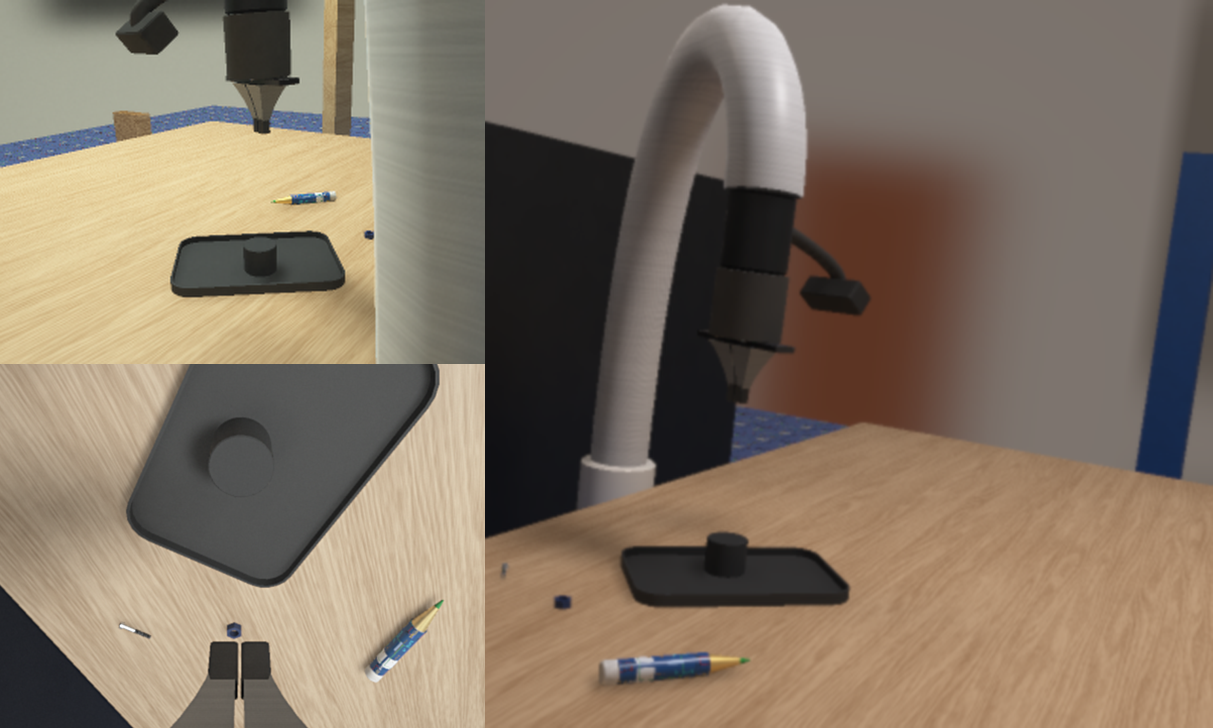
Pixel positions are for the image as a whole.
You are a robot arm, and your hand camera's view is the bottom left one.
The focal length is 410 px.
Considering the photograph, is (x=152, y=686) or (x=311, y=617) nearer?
(x=311, y=617)

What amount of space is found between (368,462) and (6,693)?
0.650 m

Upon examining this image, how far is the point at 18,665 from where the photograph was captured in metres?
0.677

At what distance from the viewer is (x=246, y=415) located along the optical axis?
0.815ft

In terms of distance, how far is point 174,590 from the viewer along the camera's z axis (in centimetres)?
33.4

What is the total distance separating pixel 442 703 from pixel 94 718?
0.672 m

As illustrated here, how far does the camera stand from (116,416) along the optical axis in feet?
0.829

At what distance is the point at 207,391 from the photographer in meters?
0.241

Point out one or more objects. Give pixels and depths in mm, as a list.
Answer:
- marker (402, 643): 350 mm
- bolt (133, 630): 354 mm
- tray (312, 422): 251 mm
- nut (236, 628): 350 mm

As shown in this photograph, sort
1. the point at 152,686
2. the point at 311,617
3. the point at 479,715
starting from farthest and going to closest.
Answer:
1. the point at 479,715
2. the point at 152,686
3. the point at 311,617

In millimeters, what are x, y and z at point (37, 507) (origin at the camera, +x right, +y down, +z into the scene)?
(-143, -26, 290)

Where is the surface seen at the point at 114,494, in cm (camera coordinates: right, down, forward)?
(-8.7, -3.5, 28.4)

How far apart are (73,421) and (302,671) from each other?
11.52 inches

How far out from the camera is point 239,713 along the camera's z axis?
17.14 inches

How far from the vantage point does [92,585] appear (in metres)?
0.331

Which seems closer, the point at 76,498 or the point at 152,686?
the point at 76,498

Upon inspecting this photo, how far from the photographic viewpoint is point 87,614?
350 millimetres

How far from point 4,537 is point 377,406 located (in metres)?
0.273
